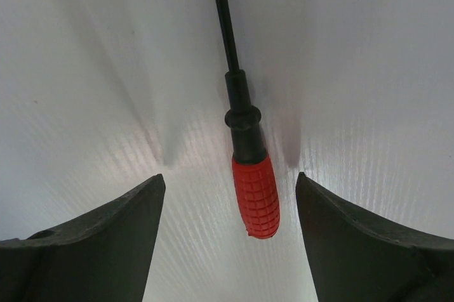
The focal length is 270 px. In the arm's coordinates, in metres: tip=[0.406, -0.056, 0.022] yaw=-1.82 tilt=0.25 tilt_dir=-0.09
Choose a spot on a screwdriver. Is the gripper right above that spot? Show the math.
Screwdriver: pixel (254, 184)
Going straight down, the gripper lands at: (229, 167)
Error right in the image ≈ 0.014 m
Error up in the image ≈ 0.008 m, ignoring height (the point only appears below the landing spot because of the viewpoint)
Image right, in the arm's axes = (cos(yaw), sin(yaw)) = (cos(-1.82), sin(-1.82)) = (-0.247, -0.969)
Image up, in the arm's axes = (-sin(yaw), cos(yaw)) = (0.969, -0.247)
Move = error right · image right + error up · image up = 0.014 · (-0.247, -0.969) + 0.008 · (0.969, -0.247) = (0.004, -0.016) m
Goal = tip + move = (0.406, -0.056) + (0.004, -0.016) = (0.410, -0.072) m
Distance to move = √(0.004² + (-0.016)²) = 0.016 m
Lined up (within 0.02 m)? 0.016 < 0.02, so yes
